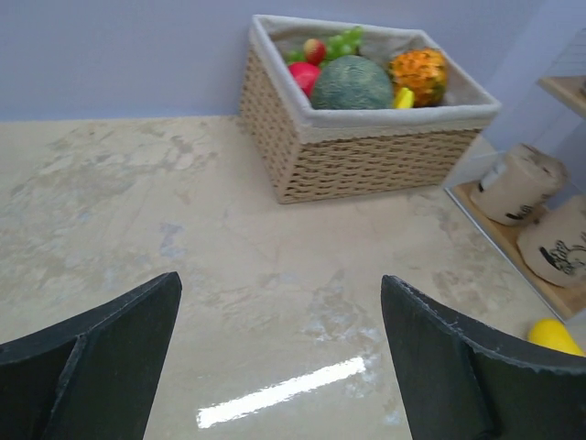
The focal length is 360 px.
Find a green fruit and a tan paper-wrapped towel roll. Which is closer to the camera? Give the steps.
Green fruit: pixel (352, 82), depth: about 47.3 cm
Tan paper-wrapped towel roll: pixel (527, 176), depth: about 57.3 cm
Depths: 47.3 < 57.3
Closer to the camera: green fruit
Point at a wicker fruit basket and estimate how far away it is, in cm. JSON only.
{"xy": [320, 153], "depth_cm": 50.1}
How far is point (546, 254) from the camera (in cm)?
56.7
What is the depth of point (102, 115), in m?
0.590
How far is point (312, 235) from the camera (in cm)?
54.7
